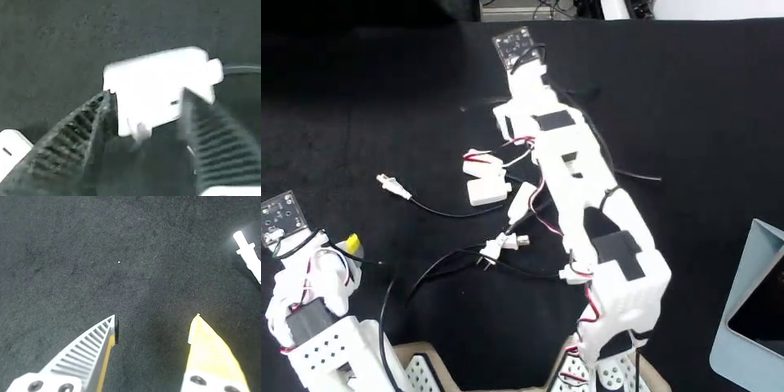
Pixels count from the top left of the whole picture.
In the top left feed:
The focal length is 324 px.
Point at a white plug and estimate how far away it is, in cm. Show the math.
Location: (158, 77)
Edges: (117, 103), (222, 70)
Apparent size = √((222 − 117)² + (103 − 70)²) = 110 px
Actual size ≈ 4.7 cm
Depth = focal length × actual size ÷ apparent size = 324 × 4.7 ÷ 110 = 13.8 cm
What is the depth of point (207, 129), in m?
0.105
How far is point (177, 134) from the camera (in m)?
0.192
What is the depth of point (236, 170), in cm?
8.7
